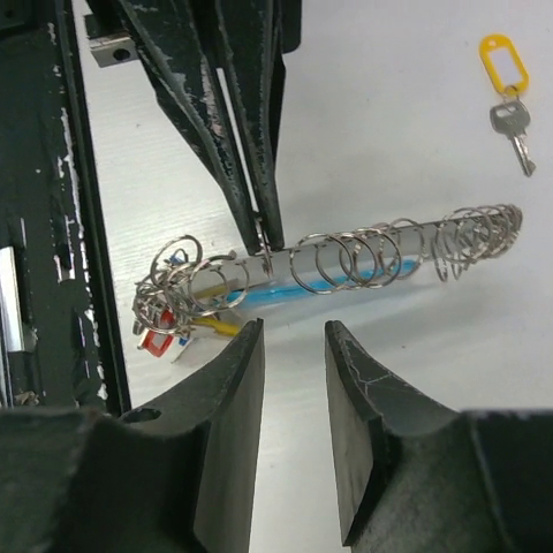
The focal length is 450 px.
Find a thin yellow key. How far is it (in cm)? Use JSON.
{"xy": [504, 66], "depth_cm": 30.4}
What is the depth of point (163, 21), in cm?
11.6
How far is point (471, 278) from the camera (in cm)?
28.1
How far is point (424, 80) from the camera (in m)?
0.305
